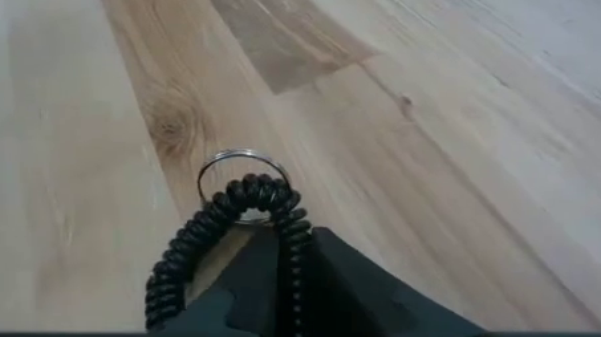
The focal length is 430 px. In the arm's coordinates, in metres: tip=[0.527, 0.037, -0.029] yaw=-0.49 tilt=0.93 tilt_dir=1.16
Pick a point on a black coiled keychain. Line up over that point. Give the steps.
Black coiled keychain: pixel (260, 193)
Where the gripper would land: (295, 242)
Offset right in the picture ≈ -0.006 m
Offset up in the picture ≈ 0.000 m
Picture right, in the arm's axes = (cos(yaw), sin(yaw)) = (cos(-0.49), sin(-0.49)) = (0.882, -0.471)
Picture up, in the arm's axes = (-sin(yaw), cos(yaw)) = (0.471, 0.882)
Move = offset right × picture right + offset up × picture up = -0.006 × (0.882, -0.471) + 0.000 × (0.471, 0.882) = (-0.005, 0.003) m
New position = tip + move = (0.527, 0.037) + (-0.005, 0.003) = (0.522, 0.040) m
Length of the move = √((-0.005)² + 0.003²) = 0.006 m
Lined up before the move (within 0.02 m)? 0.006 < 0.02, so yes
